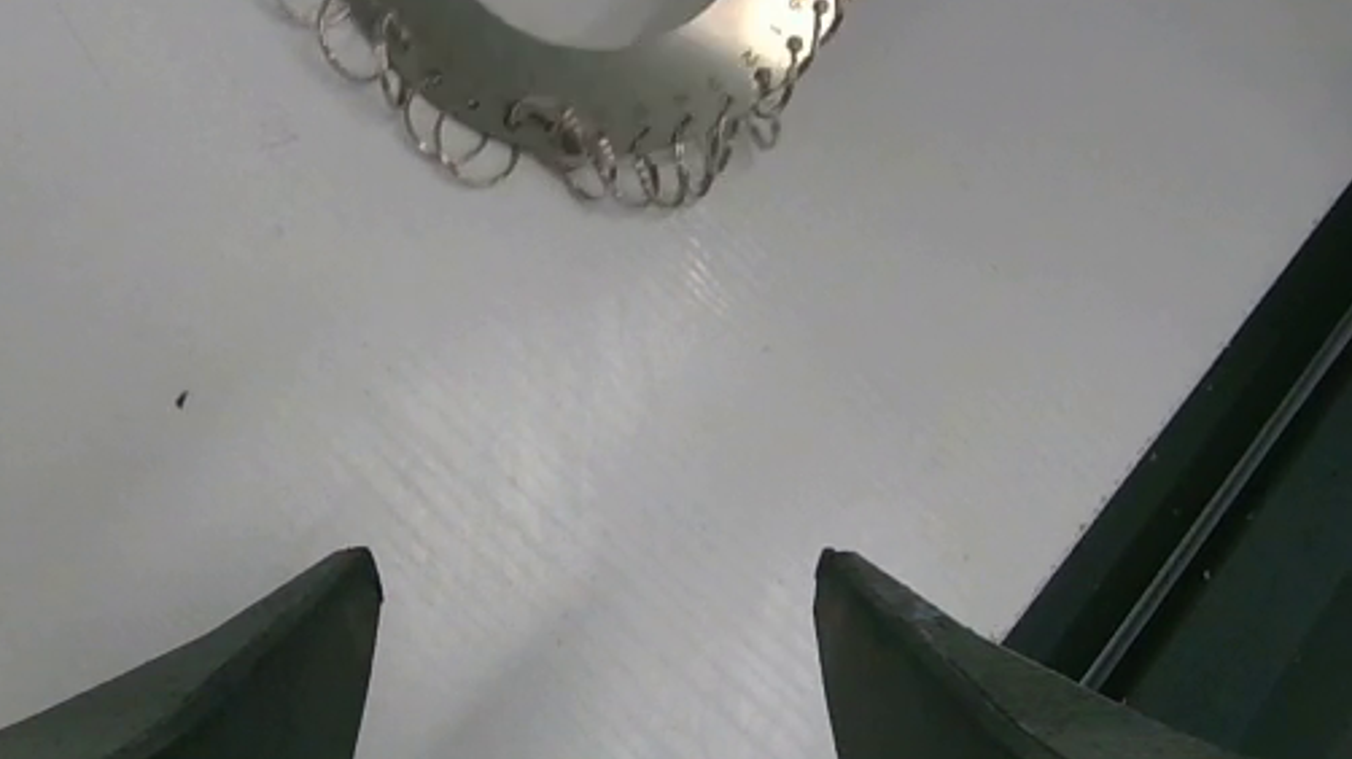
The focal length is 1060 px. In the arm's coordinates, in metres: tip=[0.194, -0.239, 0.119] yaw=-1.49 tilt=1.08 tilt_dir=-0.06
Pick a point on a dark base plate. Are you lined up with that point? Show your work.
Dark base plate: pixel (1326, 488)
Going straight down, the gripper lands at: (480, 597)
Gap right in the picture ~ 0.264 m
Gap up in the picture ~ 0.036 m
Picture right, in the arm's axes = (cos(yaw), sin(yaw)) = (cos(-1.49), sin(-1.49)) = (0.081, -0.997)
Picture up, in the arm's axes = (-sin(yaw), cos(yaw)) = (0.997, 0.081)
Move = gap right * picture right + gap up * picture up = 0.264 * (0.081, -0.997) + 0.036 * (0.997, 0.081) = (0.057, -0.260) m
Goal = tip + move = (0.194, -0.239) + (0.057, -0.260) = (0.251, -0.499) m
Length of the move = sqrt(0.057**2 + (-0.260)**2) = 0.266 m
Lined up (within 0.02 m)? 0.266 >= 0.02, so no
